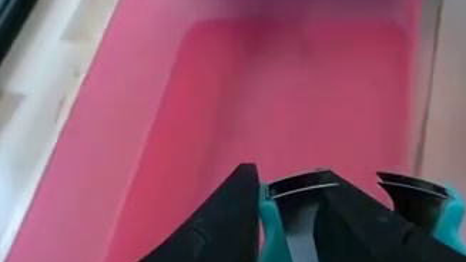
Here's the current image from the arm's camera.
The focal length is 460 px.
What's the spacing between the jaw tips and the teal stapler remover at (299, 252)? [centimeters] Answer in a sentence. The gap between the jaw tips and the teal stapler remover at (299, 252) is about 1.7 centimeters.
